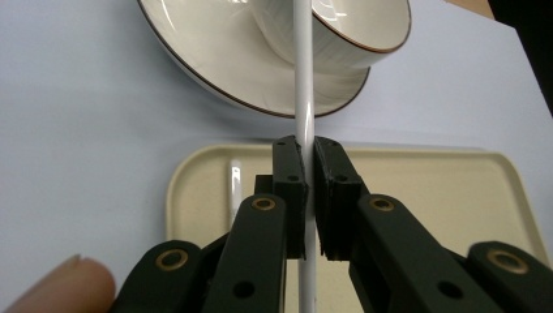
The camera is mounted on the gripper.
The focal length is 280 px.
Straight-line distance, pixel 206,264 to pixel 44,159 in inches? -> ~4.9 inches.
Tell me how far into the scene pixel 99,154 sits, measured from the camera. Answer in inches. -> ~5.9 inches.
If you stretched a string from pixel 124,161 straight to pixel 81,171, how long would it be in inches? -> ~0.8 inches.
